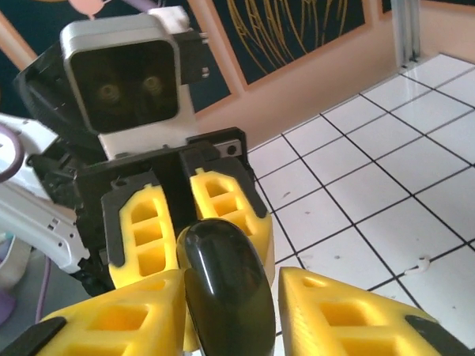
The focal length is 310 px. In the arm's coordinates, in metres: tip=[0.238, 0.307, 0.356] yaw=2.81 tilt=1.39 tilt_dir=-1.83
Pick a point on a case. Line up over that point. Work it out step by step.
Case: at (224, 285)
Where the gripper would land: (234, 284)
Offset right in the picture ≈ 0.003 m
Offset up in the picture ≈ -0.008 m
Picture right, in the arm's axes = (cos(yaw), sin(yaw)) = (cos(2.81), sin(2.81)) = (-0.946, 0.326)
Picture up, in the arm's axes = (-sin(yaw), cos(yaw)) = (-0.326, -0.946)
Move = offset right × picture right + offset up × picture up = 0.003 × (-0.946, 0.326) + (-0.008) × (-0.326, -0.946) = (0.000, 0.009) m
Target = tip + move = (0.238, 0.307) + (0.000, 0.009) = (0.238, 0.316) m
Length of the move = √(0.000² + 0.009²) = 0.009 m
Already lined up (within 0.02 m)? 0.009 < 0.02, so yes
